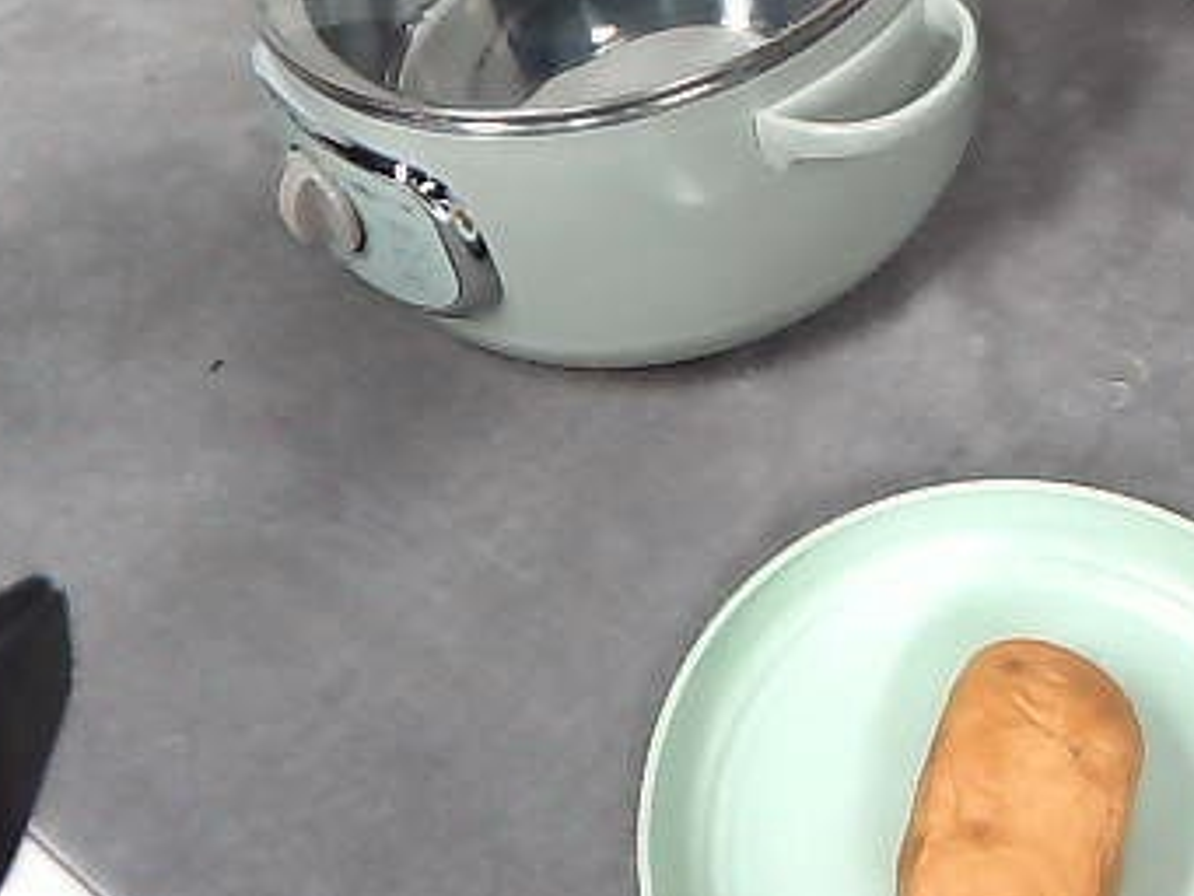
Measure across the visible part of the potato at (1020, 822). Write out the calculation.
Actual size ≈ 5.0 cm
Edge pixels: (914, 796), (1121, 848)
Size in pixels = √((1121 - 914)² + (848 - 796)²) = 213 px
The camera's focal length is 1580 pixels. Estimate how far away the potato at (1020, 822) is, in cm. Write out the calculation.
Distance from the camera = focal length · actual size / size in pixels = 1580 · 5.0 / 213 = 37.1 cm
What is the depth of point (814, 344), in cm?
54.5
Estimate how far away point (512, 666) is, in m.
0.489
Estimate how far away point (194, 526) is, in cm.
54.6
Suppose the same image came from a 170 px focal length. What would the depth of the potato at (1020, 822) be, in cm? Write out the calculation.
Distance from the camera = focal length · actual size / size in pixels = 170 · 5.0 / 213 = 4.0 cm
